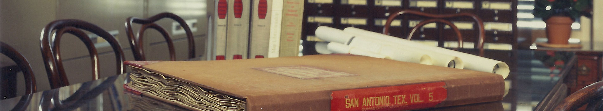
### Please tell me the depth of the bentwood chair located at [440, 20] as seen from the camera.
about 11.5 feet

